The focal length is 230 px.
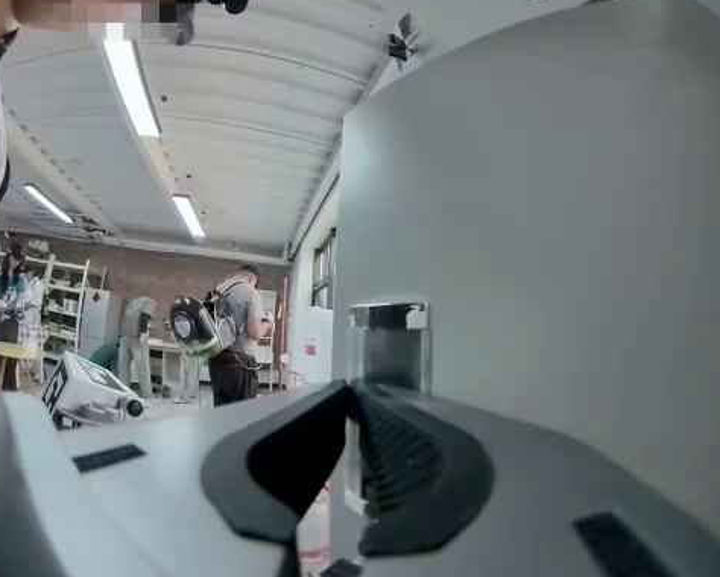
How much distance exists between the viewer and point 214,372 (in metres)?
1.462

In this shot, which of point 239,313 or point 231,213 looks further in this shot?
point 231,213

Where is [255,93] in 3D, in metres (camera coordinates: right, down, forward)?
(-0.822, -1.520, 1.360)

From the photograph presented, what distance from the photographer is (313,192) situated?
2702mm

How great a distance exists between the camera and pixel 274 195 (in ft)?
9.213

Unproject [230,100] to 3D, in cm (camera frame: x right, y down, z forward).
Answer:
(-106.5, -151.3, 138.5)

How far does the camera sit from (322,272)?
12.455 ft

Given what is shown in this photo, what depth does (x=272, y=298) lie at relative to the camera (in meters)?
4.445

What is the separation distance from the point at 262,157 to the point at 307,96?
0.914 m

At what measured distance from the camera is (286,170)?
2.344 meters

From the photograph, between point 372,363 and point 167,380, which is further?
point 167,380

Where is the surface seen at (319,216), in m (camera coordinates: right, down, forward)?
(-0.521, -0.928, 2.849)

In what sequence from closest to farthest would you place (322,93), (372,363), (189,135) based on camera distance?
(372,363) → (322,93) → (189,135)

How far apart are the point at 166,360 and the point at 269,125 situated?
4.384 metres

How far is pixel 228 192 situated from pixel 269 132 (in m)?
1.270

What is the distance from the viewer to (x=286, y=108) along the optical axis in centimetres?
154.2

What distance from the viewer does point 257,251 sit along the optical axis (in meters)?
4.348

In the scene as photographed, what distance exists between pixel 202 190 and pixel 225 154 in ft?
2.987

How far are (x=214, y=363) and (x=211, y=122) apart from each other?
204.9cm

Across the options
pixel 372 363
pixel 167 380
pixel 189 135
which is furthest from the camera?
pixel 167 380

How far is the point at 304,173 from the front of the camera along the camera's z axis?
95.10 inches

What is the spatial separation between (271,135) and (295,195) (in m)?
1.024
